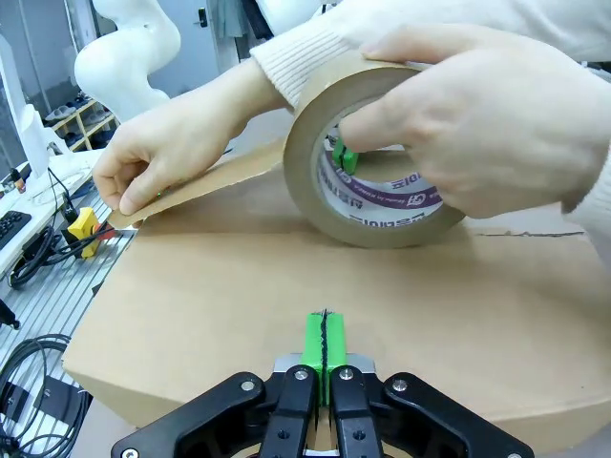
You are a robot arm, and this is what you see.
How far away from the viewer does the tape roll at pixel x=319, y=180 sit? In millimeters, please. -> The tape roll at pixel x=319, y=180 sits about 195 millimeters away.
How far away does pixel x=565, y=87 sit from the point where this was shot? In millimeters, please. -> The camera is 100 millimeters from pixel x=565, y=87.
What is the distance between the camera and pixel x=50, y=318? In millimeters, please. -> It's roughly 513 millimeters from the lens.
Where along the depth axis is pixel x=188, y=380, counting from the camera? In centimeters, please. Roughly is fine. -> 16 centimeters, roughly.
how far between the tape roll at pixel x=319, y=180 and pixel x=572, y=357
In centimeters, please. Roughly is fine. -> roughly 17 centimeters
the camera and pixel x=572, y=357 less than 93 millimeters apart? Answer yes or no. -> No.
